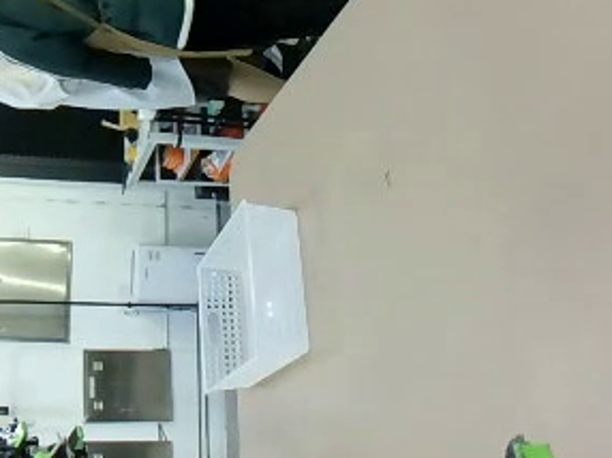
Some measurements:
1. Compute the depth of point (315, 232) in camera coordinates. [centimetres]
96.8 centimetres.
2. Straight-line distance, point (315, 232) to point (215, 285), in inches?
Around 11.8 inches, point to point.
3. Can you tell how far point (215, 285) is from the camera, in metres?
Its depth is about 1.210 metres.
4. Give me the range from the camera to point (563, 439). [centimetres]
Close to 50.5 centimetres.
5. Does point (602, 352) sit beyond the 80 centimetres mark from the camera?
No.
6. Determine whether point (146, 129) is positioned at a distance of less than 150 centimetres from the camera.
No.
